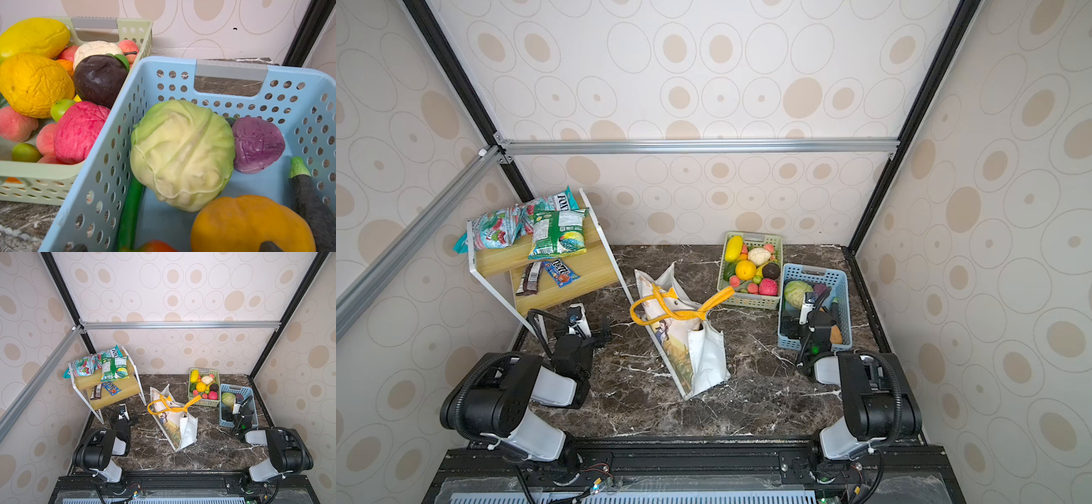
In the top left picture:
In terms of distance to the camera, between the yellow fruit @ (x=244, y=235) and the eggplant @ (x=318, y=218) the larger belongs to the eggplant.
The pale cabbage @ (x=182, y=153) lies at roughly 5.2 inches from the camera.
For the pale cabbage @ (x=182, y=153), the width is 3.6 inches.
